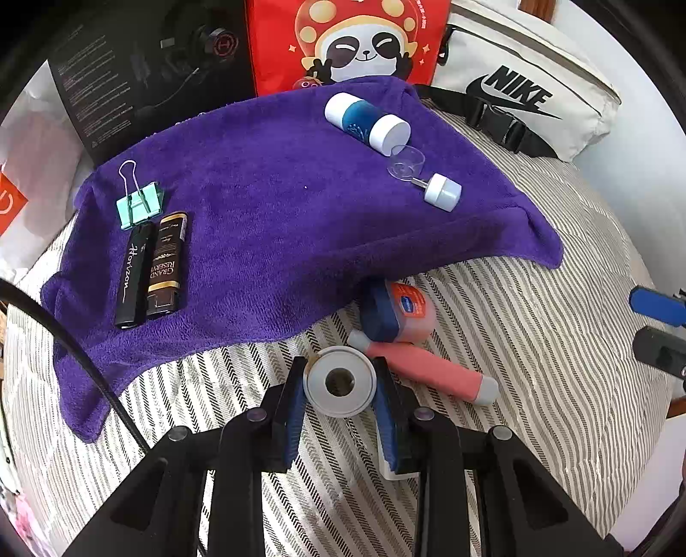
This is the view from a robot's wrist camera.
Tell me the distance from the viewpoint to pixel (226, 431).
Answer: 67 mm
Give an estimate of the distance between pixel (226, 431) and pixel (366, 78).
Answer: 317 mm
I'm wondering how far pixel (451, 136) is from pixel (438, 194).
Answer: 75 mm
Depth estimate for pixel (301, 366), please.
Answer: 108 mm
